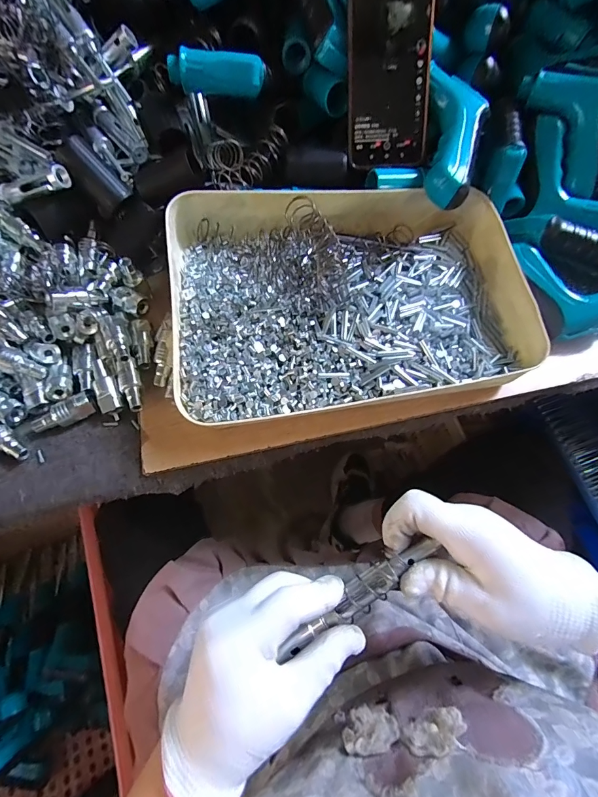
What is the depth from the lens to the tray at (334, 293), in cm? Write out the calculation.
Opposite edges: (170, 310), (531, 293)
Actual size across the line of sight ≈ 34.5 cm
Apparent size = √((531 − 170)² + (310 − 293)²) = 361 px
Focal length ≈ 370 px
Depth = focal length × actual size ÷ apparent size = 370 × 34.5 ÷ 361 = 35.4 cm
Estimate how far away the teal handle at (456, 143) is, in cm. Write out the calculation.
Opposite edges: (455, 76), (446, 208)
Actual size across the line of sight ≈ 12.7 cm
Apparent size = √((455 − 446)² + (208 − 76)²) = 132 px
Depth = focal length × actual size ÷ apparent size = 370 × 12.7 ÷ 132 = 35.6 cm
